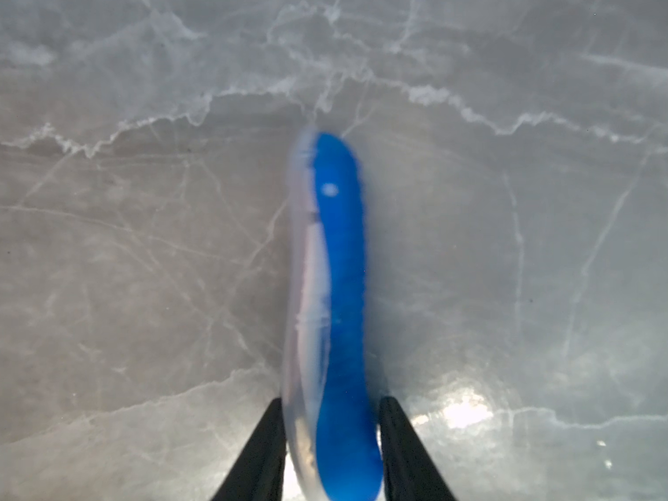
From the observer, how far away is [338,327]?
8.4cm

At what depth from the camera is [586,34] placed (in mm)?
84

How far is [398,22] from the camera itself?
8.5cm

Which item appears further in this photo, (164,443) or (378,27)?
(164,443)

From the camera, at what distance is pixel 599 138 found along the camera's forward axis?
8.8cm

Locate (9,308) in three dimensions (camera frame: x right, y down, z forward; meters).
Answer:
(-0.112, 0.019, 0.102)

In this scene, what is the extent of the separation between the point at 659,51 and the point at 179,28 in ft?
0.459

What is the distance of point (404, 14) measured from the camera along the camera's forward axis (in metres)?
0.085

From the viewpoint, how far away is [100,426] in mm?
107

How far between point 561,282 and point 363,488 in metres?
0.084

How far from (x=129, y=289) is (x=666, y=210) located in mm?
172

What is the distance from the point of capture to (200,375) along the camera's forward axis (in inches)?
4.07

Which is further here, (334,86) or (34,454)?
(34,454)

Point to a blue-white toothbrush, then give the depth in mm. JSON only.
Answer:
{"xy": [339, 262], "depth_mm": 82}

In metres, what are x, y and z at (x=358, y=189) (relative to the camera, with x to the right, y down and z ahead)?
(0.007, -0.016, 0.084)

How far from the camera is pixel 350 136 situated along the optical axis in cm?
9.0

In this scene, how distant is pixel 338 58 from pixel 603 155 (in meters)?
0.084
